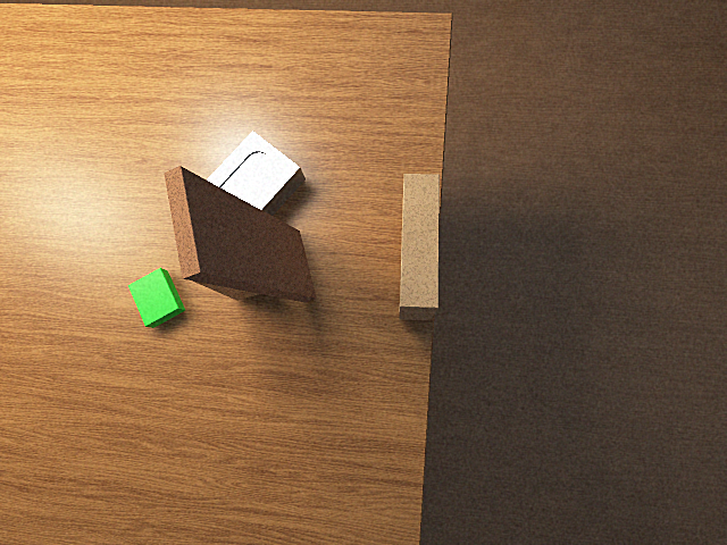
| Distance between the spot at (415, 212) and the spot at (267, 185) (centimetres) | 23.2 centimetres |
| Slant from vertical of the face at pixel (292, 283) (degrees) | 14 deg |
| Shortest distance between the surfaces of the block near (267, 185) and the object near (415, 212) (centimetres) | 15.4 centimetres |
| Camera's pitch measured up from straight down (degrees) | 13 deg |
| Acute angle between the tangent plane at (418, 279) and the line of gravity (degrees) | 90 deg |
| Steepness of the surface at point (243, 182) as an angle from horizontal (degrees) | 1 deg |
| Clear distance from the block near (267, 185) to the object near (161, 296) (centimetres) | 11.5 centimetres |
